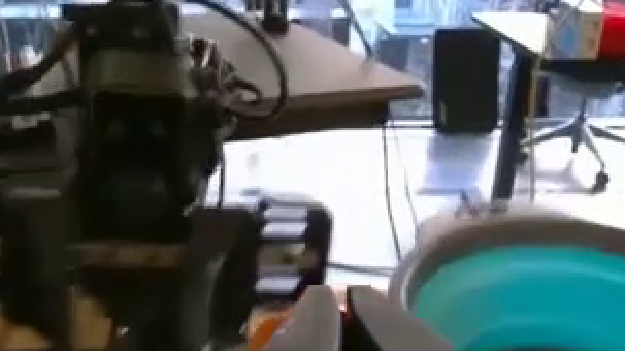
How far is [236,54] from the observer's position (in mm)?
1040

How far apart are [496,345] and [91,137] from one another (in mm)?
240

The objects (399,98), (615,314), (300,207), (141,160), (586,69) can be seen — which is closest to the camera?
(141,160)

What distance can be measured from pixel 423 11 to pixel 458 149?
2.443 feet

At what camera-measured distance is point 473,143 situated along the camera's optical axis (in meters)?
3.362

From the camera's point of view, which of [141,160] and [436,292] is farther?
[436,292]

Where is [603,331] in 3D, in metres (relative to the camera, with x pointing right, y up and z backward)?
(0.160, -0.086, -0.373)

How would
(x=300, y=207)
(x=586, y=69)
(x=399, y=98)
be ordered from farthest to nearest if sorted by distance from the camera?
(x=586, y=69), (x=399, y=98), (x=300, y=207)

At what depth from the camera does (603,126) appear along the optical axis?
354.2 centimetres

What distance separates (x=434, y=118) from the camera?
11.063ft

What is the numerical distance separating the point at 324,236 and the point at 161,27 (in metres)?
0.130

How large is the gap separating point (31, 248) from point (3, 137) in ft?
1.970

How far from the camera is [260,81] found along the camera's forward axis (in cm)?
89.4

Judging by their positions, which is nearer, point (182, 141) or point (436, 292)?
point (182, 141)

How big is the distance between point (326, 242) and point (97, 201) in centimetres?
10.9

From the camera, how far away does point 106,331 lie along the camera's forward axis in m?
0.601

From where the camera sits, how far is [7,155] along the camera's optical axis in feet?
2.653

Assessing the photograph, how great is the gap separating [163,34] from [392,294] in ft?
0.542

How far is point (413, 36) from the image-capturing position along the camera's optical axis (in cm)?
350.7

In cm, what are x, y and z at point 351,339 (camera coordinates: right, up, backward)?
(0.5, -2.2, -8.8)

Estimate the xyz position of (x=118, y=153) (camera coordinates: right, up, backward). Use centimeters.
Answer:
(-9.0, 1.0, -30.6)

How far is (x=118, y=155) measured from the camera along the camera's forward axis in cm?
30.6

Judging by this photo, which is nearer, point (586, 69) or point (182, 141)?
point (182, 141)
